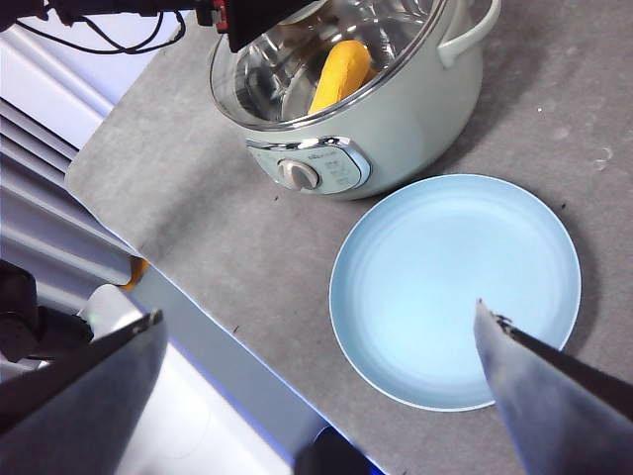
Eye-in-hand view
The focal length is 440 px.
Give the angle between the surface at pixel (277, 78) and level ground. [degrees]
79
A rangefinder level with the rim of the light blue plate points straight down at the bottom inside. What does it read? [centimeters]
1.8
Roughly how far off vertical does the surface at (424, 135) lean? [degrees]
2
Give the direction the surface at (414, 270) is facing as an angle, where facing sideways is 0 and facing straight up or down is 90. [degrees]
90
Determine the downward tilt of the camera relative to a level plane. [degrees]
51
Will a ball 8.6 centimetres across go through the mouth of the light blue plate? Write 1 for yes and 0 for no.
1
